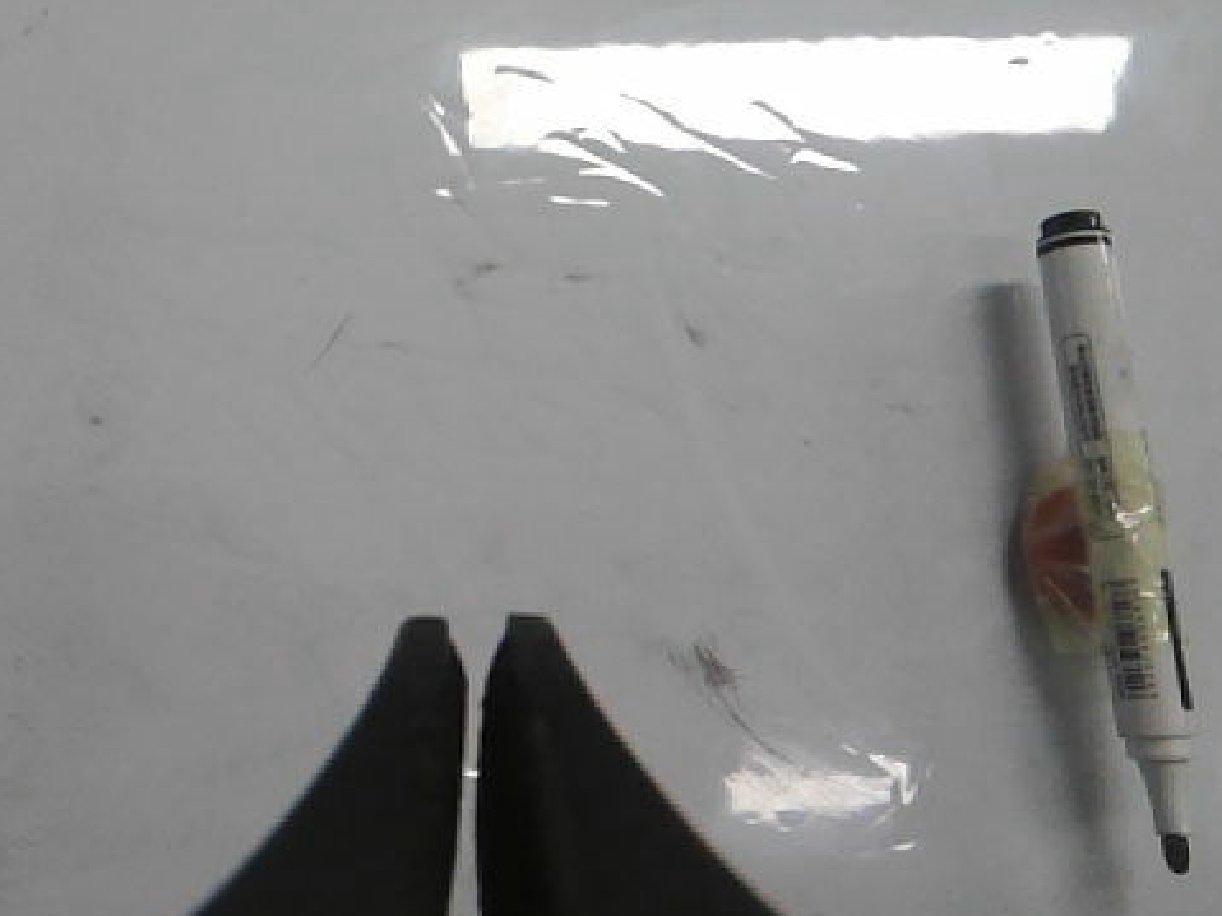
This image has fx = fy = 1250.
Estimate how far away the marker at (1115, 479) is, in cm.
26.1
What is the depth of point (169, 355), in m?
0.272
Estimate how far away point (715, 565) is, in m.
0.273
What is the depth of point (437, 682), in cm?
9.7
